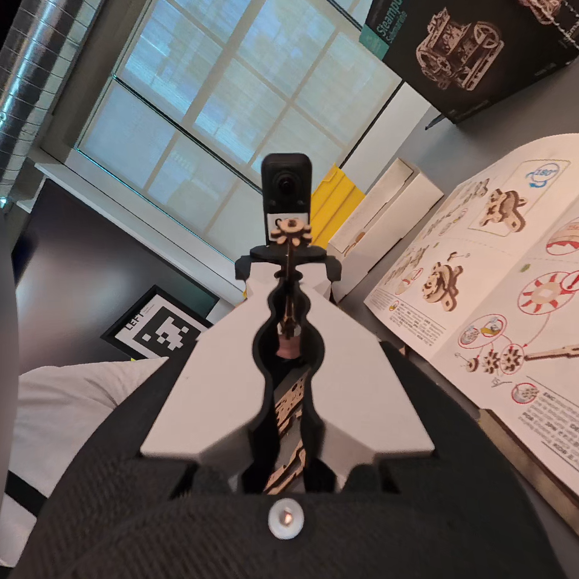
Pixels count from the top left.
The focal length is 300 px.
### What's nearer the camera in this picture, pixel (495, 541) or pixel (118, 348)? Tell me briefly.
Of pixel (495, 541) and pixel (118, 348), the one in front from the camera's view is pixel (495, 541).

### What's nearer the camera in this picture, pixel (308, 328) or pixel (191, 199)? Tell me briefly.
Of pixel (308, 328) and pixel (191, 199), the one in front from the camera's view is pixel (308, 328).

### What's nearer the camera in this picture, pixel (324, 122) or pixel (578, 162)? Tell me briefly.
Of pixel (324, 122) and pixel (578, 162), the one in front from the camera's view is pixel (578, 162).

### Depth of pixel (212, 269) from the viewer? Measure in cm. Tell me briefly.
Measured from the camera, pixel (212, 269) is 304.1 cm away.

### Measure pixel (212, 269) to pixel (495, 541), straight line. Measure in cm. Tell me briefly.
Pixel (212, 269) and pixel (495, 541) sit about 310.6 cm from each other.

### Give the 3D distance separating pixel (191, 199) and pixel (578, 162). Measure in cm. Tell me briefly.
A string stretched from pixel (191, 199) to pixel (578, 162) would measure 315.6 cm.

